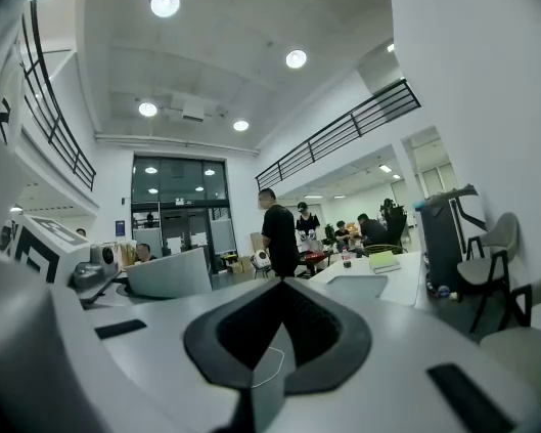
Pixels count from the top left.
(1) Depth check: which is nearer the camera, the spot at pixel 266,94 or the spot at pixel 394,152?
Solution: The spot at pixel 394,152
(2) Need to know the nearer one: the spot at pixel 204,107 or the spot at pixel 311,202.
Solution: The spot at pixel 204,107
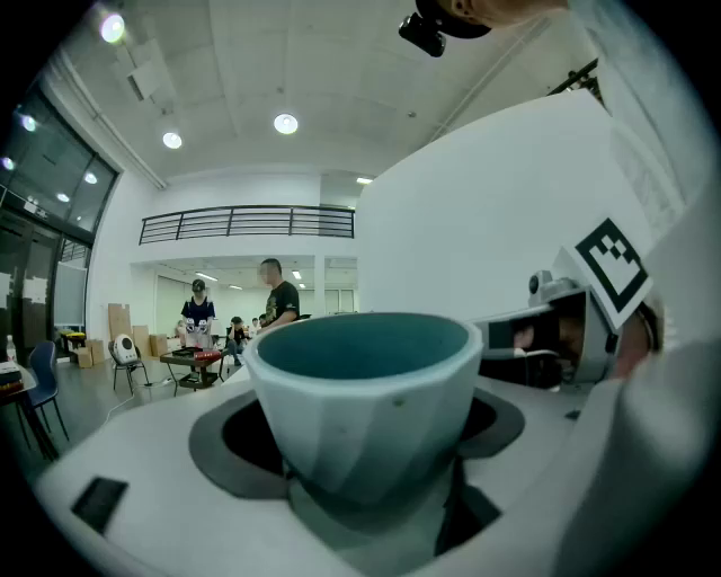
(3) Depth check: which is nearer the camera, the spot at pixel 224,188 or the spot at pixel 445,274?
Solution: The spot at pixel 445,274
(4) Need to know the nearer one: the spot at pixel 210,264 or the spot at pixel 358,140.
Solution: The spot at pixel 210,264
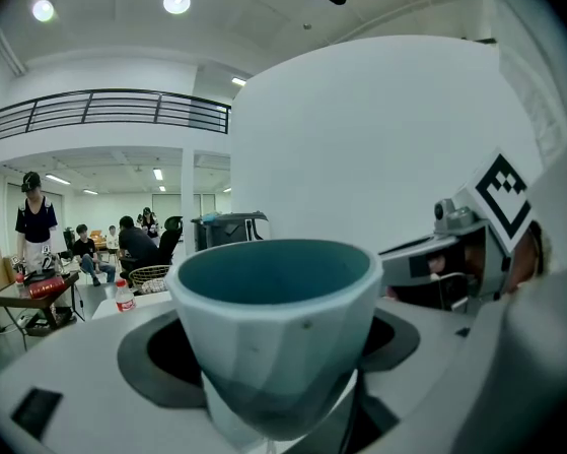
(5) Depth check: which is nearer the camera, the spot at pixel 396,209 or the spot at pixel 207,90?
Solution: The spot at pixel 396,209
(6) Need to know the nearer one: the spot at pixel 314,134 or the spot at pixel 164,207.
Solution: The spot at pixel 314,134
